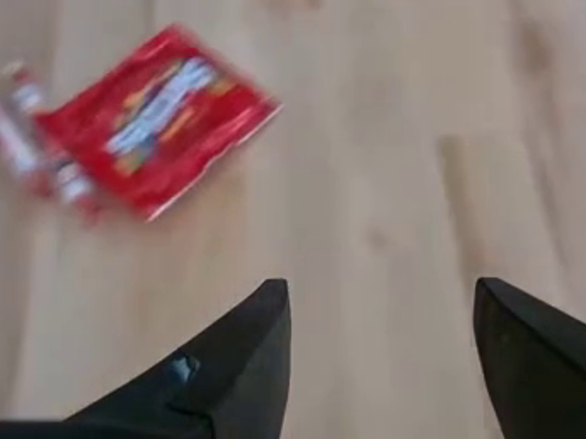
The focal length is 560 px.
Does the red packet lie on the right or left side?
left
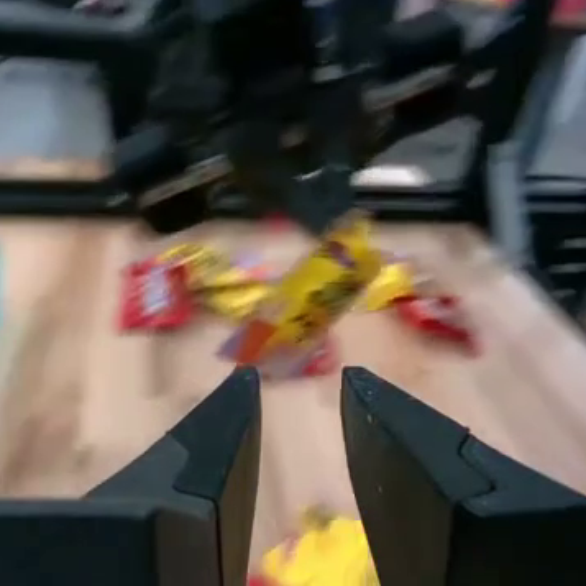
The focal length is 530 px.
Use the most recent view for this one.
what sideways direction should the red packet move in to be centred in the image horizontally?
right
